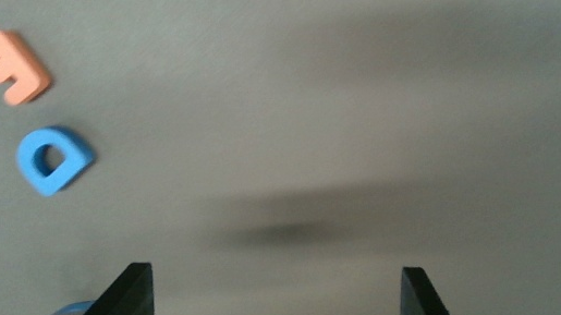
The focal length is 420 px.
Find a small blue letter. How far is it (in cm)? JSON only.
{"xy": [45, 179], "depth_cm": 20.5}
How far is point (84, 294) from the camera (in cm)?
22.6
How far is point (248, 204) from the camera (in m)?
0.208
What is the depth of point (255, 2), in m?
0.186
